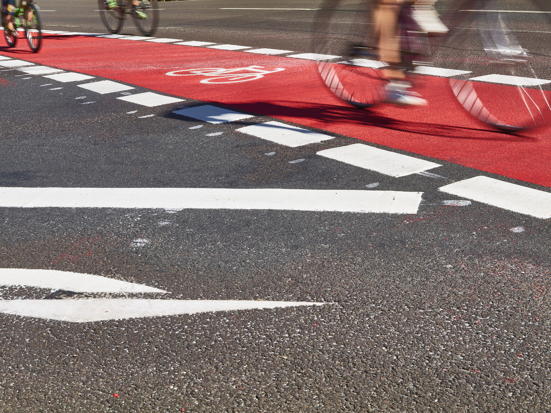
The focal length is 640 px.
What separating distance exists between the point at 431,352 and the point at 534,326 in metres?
0.50

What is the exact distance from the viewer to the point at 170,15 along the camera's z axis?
18317 millimetres

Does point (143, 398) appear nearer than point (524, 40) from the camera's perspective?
Yes

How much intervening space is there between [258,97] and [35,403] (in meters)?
5.30

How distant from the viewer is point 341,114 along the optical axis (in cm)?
632

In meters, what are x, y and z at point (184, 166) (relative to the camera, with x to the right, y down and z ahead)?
(-0.70, -0.31, 4.95)

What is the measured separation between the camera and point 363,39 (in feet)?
21.7

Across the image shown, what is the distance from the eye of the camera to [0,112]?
6.97 meters

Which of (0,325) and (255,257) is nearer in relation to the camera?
(0,325)

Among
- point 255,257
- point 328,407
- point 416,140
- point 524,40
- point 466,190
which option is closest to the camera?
point 328,407

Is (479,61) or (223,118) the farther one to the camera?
(479,61)

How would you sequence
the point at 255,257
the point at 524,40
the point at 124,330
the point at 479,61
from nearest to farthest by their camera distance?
1. the point at 124,330
2. the point at 255,257
3. the point at 479,61
4. the point at 524,40

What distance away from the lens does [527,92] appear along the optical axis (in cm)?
686

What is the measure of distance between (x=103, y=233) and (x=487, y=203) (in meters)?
2.33

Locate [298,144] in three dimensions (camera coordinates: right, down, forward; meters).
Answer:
(0.20, -0.52, 5.37)

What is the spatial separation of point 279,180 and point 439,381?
94.3 inches

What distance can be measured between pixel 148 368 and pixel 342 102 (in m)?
4.78

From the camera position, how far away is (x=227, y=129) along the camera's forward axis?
5.94 meters

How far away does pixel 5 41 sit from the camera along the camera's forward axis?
1337 centimetres

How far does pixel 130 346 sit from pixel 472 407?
4.48 feet

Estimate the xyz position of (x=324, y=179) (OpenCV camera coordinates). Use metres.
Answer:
(0.35, -0.19, 4.51)

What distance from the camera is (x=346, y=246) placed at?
348 centimetres

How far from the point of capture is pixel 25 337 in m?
2.74
